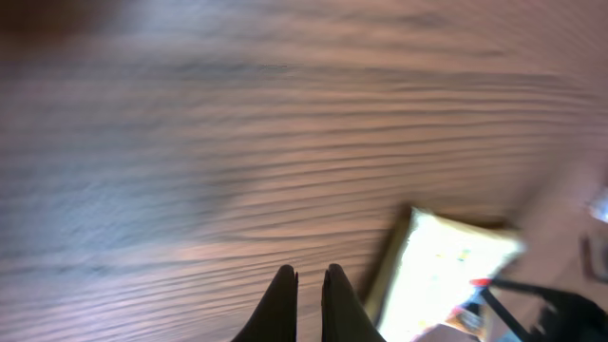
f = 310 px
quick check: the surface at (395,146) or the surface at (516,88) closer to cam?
The surface at (395,146)
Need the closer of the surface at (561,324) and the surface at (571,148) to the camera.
The surface at (561,324)
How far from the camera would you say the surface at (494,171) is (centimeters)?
About 27.1 cm
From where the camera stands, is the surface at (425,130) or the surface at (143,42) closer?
The surface at (143,42)
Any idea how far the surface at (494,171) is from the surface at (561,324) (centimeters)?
About 14.2 cm
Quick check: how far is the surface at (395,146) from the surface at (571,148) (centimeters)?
About 29.0 cm
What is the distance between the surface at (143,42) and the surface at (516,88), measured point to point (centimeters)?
About 24.0 cm
